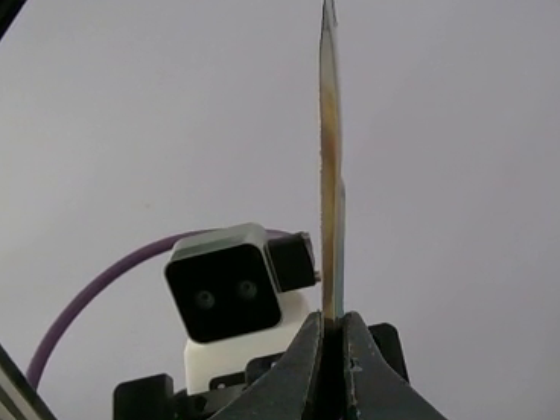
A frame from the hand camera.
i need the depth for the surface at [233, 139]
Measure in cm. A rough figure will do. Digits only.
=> 80
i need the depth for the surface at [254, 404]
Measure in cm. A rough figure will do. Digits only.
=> 9
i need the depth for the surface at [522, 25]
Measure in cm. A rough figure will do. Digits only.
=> 78
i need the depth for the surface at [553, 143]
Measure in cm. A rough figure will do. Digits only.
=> 77
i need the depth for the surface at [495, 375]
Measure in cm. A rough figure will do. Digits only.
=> 75
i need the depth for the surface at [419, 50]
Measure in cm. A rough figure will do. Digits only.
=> 79
